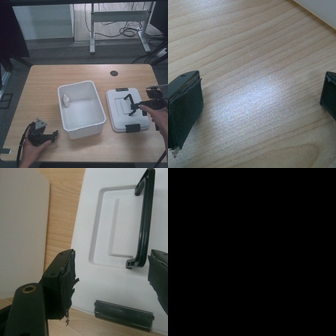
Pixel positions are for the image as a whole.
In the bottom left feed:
Can you estimate how wide the black latch at pixel <124, 310> actually is, in cm? Return JSON. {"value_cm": 2.2}
Please, the length of the black latch at pixel <124, 310>, in cm? Return JSON. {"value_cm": 6.8}
